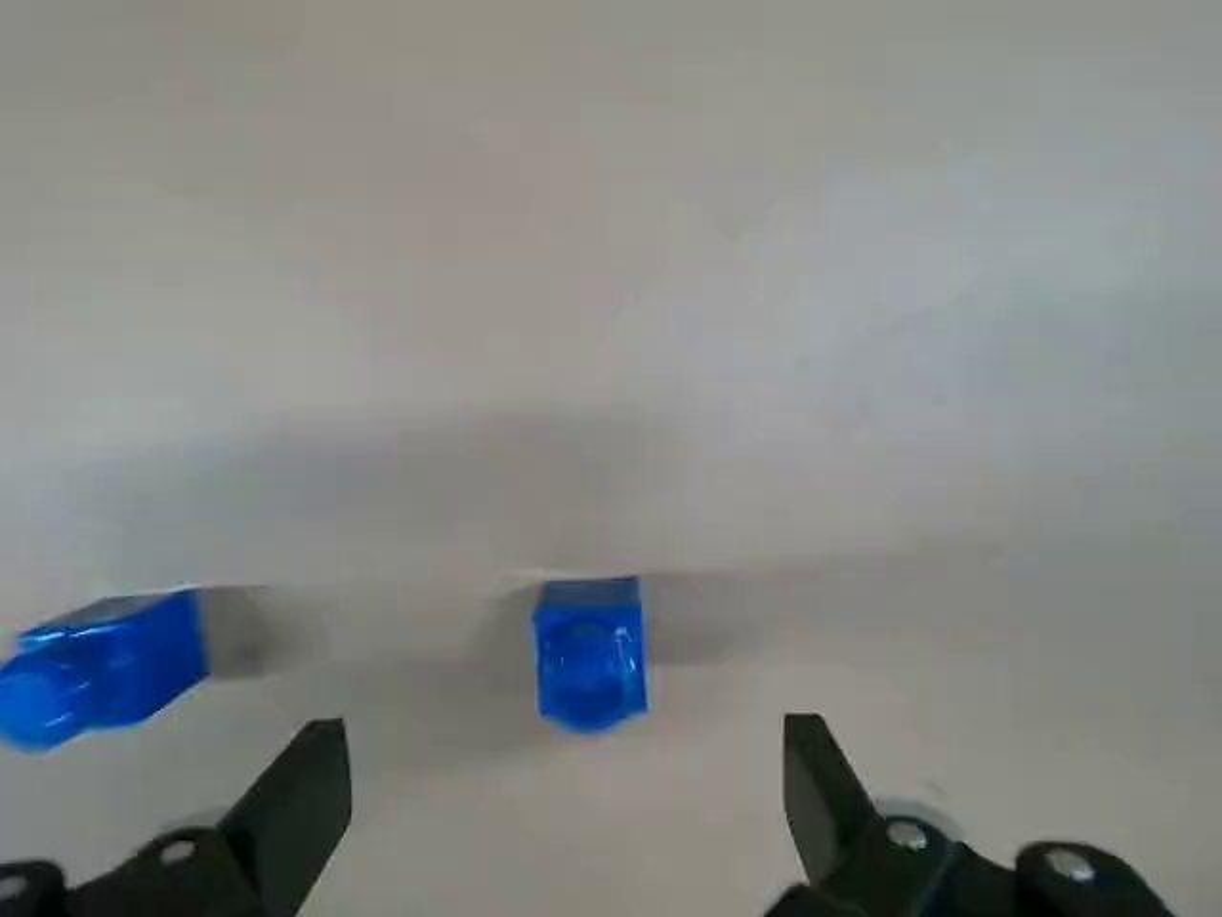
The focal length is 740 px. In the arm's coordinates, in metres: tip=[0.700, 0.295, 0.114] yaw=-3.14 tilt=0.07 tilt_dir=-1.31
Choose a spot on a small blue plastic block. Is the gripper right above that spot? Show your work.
Small blue plastic block: at (587, 619)
Spot straight below the gripper: (590, 632)
Gap right in the image ≈ -0.001 m
Gap up in the image ≈ 0.003 m
Image right, in the arm's axes = (cos(yaw), sin(yaw)) = (cos(-3.14), sin(-3.14)) = (-1.000, -0.002)
Image up, in the arm's axes = (-sin(yaw), cos(yaw)) = (0.002, -1.000)
Move = gap right × image right + gap up × image up = -0.001 × (-1.000, -0.002) + 0.003 × (0.002, -1.000) = (0.001, -0.003) m
Target = tip + move = (0.700, 0.295) + (0.001, -0.003) = (0.701, 0.292) m
Distance to move = √(0.001² + (-0.003)²) = 0.003 m
Lined up (within 0.02 m)? 0.003 < 0.02, so yes
